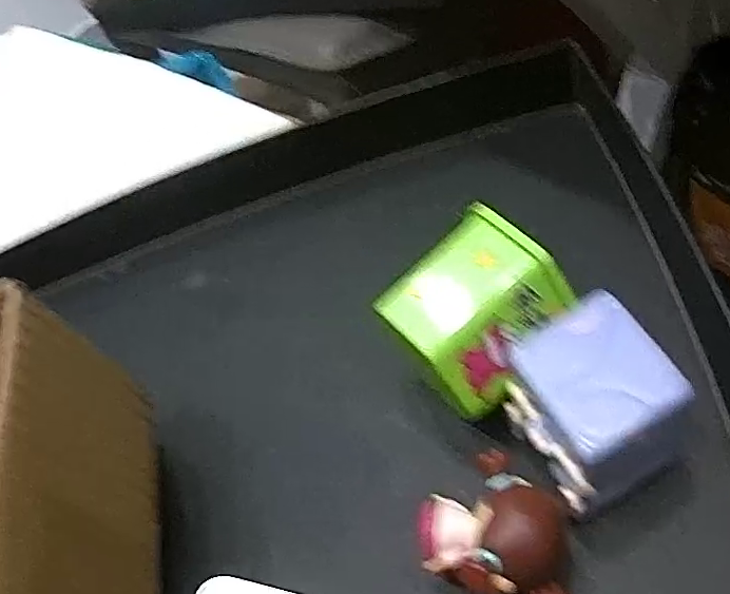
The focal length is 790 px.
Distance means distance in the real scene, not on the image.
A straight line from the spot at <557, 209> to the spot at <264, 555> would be 6.8 inches long.
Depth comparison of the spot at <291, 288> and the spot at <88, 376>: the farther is the spot at <291, 288>.
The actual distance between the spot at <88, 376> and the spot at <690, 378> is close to 7.7 inches.
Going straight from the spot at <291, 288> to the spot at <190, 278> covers 2.0 inches.
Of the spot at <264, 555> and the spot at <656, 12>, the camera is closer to the spot at <264, 555>.
